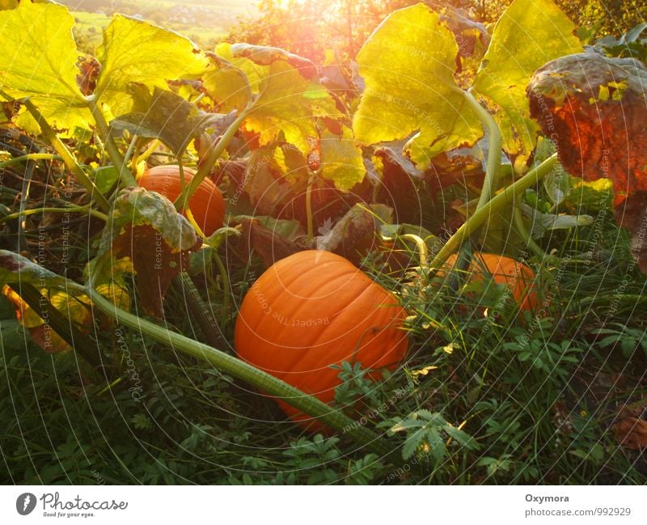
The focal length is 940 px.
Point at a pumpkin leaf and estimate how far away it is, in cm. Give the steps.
Position in the image: (147, 243)
Edge pixels: (133, 188), (160, 315)
Span in pixels = √((160 - 133)² + (315 - 188)²) = 130 px
Actual span ≈ 22.8 cm
Depth = focal length · actual span / span in pixels = 940 · 22.8 / 130 = 164.9 cm
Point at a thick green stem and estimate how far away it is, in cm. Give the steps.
Position in the image: (247, 376)
Edge pixels: (70, 286), (400, 459)
Span in pixels = √((400 - 70)² + (459 - 286)²) = 373 px
Actual span ≈ 64.0 cm
Depth = focal length · actual span / span in pixels = 940 · 64.0 / 373 = 161.3 cm
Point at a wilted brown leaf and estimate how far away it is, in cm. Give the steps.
Position in the image: (150, 263)
Edge pixels: (132, 224), (162, 312)
Span in pixels = √((162 - 132)² + (312 - 224)²) = 93 px
Actual span ≈ 16.5 cm
Depth = focal length · actual span / span in pixels = 940 · 16.5 / 93 = 166.8 cm
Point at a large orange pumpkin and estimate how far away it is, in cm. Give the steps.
Position in the image: (319, 324)
Edge pixels: (236, 326), (403, 321)
Span in pixels = √((403 - 236)² + (326 - 321)²) = 167 px
Actual span ≈ 32.6 cm
Depth = focal length · actual span / span in pixels = 940 · 32.6 / 167 = 183.5 cm
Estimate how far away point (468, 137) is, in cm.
202.5
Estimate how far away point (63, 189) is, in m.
2.155
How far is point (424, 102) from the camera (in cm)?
198.7
